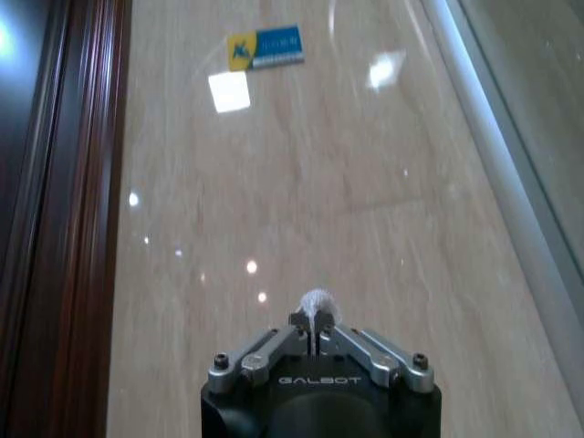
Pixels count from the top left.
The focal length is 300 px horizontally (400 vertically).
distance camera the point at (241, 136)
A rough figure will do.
about 0.48 meters

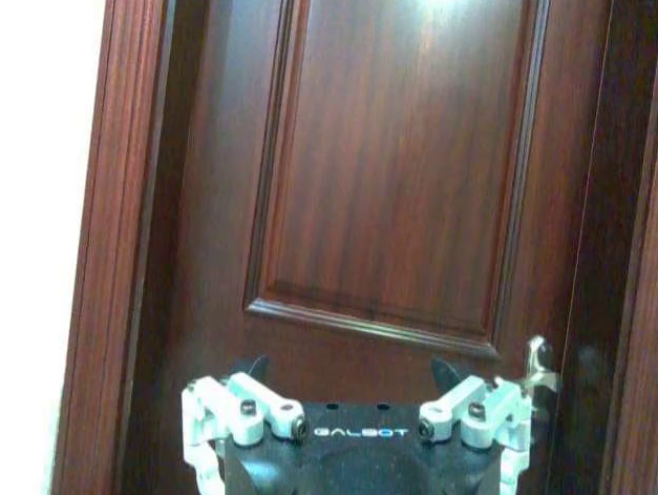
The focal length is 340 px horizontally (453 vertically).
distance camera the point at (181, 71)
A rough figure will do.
about 0.48 meters

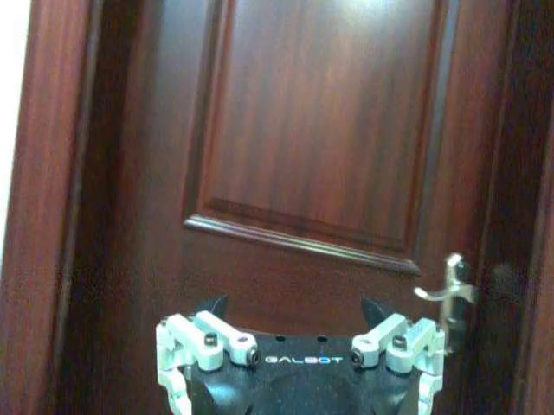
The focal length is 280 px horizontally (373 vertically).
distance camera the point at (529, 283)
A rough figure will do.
about 0.44 meters

